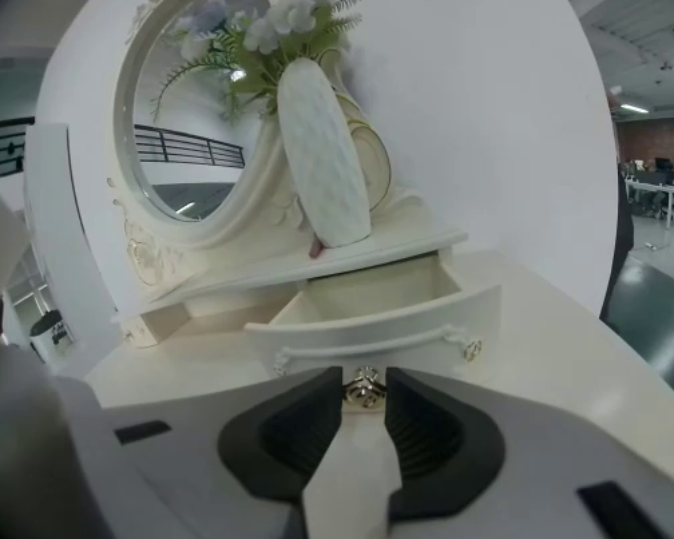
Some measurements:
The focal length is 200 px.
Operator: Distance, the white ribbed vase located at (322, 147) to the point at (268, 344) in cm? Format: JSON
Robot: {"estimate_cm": 17.3}
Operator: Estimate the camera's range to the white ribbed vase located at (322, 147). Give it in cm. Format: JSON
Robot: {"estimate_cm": 17.3}
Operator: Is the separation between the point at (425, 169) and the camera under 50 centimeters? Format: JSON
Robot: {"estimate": true}
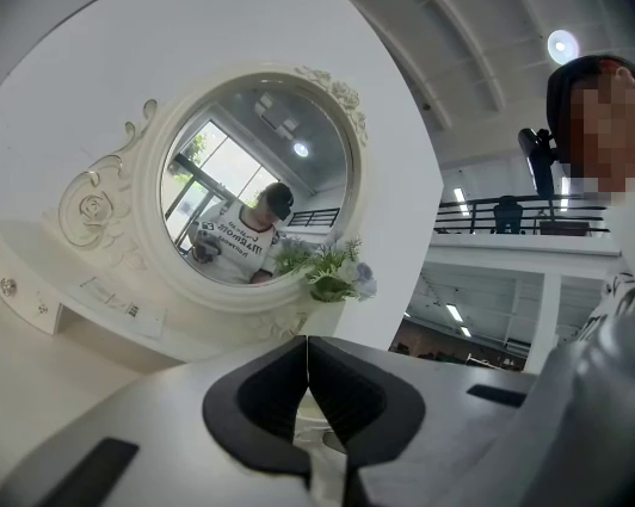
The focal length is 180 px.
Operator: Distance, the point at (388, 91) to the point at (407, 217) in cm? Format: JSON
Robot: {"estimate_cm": 59.8}
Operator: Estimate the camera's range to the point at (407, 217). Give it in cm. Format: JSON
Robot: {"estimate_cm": 72.6}
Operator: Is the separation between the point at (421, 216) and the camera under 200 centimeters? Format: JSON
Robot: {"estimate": true}
